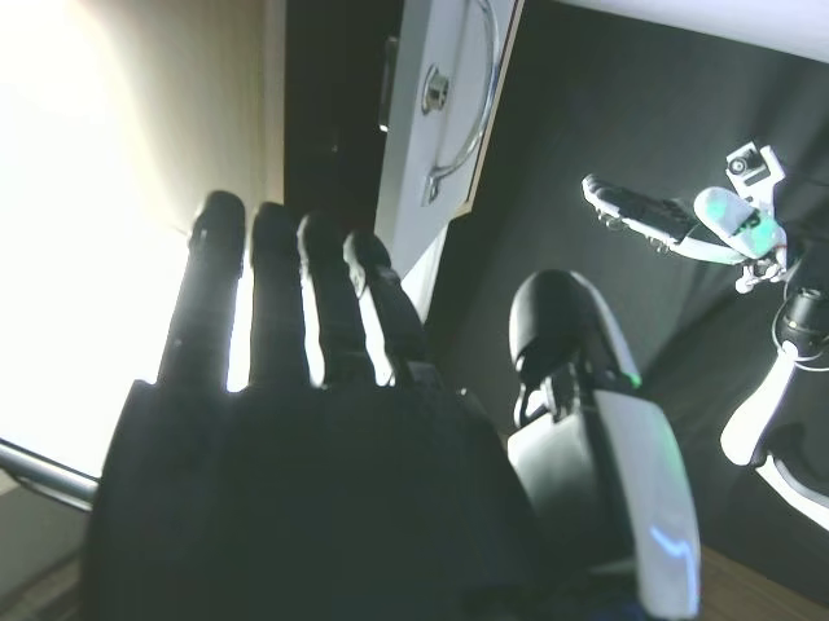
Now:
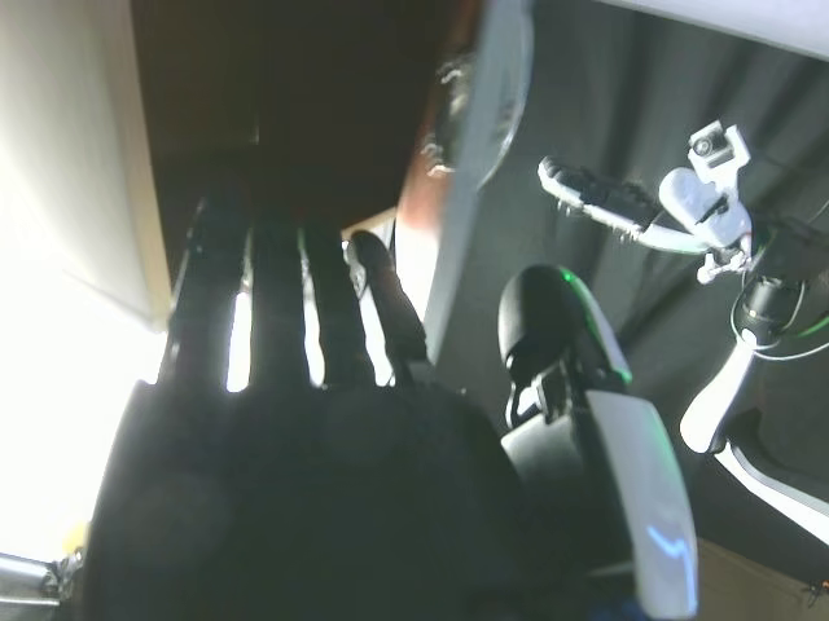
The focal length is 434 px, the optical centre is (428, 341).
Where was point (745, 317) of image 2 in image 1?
[785, 329]
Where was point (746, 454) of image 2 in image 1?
[789, 468]
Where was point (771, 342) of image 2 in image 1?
[812, 353]
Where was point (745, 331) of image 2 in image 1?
[786, 343]
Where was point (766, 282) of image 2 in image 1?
[805, 294]
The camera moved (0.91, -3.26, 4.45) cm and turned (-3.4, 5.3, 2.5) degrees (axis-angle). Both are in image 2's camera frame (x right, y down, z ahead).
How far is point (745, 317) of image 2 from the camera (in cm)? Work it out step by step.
In image 1: (785, 329)
Lens distortion: too large to triangulate
Depth by eye ~ 47.5 cm
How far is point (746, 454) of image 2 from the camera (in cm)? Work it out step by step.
In image 1: (789, 468)
Lens distortion: too large to triangulate
Depth by eye ~ 49.2 cm
